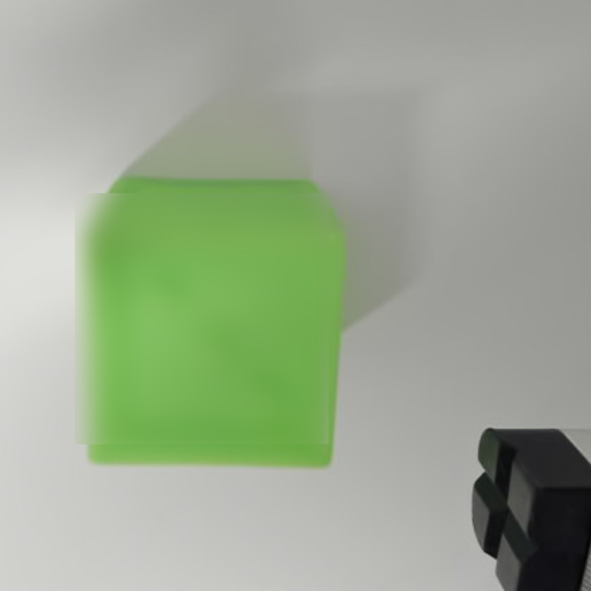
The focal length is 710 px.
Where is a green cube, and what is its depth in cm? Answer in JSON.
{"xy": [215, 277], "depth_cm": 14.9}
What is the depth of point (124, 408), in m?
0.157
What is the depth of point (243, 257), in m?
0.147
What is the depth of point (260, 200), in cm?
17.3
